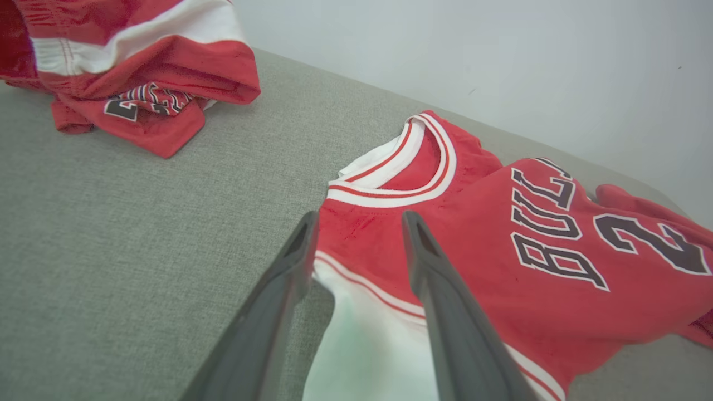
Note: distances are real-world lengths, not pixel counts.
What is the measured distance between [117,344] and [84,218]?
7.7cm

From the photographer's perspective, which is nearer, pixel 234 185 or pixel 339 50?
pixel 234 185

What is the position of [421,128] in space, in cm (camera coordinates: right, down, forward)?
(6.6, -8.8, 27.9)

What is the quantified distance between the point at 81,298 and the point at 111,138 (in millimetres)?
116

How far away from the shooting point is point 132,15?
6.45 inches

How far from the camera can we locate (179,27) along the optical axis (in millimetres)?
177

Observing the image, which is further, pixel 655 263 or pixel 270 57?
pixel 270 57

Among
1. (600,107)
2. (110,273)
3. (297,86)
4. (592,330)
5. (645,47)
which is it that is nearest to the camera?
(110,273)

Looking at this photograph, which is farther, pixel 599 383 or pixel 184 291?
pixel 599 383

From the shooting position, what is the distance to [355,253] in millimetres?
174

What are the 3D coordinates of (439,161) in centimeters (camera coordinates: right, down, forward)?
(7.6, -4.7, 25.0)

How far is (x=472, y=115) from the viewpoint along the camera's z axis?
1.945 feet

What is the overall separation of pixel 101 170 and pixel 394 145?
0.220 m

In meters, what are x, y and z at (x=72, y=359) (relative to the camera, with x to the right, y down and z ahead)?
(-0.124, 0.064, 0.110)

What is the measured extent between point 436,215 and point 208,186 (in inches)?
6.28

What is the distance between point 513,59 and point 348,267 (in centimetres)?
57.3

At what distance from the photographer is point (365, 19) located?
18.75 inches

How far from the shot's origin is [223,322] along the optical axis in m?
0.136

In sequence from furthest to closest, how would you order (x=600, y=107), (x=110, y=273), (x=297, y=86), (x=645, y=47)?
1. (x=600, y=107)
2. (x=645, y=47)
3. (x=297, y=86)
4. (x=110, y=273)

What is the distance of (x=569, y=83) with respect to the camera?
1.776ft

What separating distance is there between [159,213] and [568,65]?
27.97 inches

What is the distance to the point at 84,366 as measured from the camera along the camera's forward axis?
0.110 metres

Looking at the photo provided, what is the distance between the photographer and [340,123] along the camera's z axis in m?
0.270
